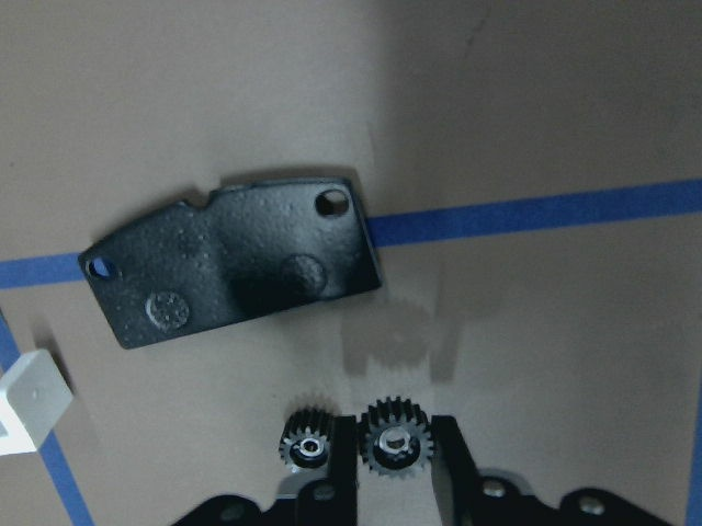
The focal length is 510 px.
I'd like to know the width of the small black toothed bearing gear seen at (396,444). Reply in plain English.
Best guess: 2.1cm.

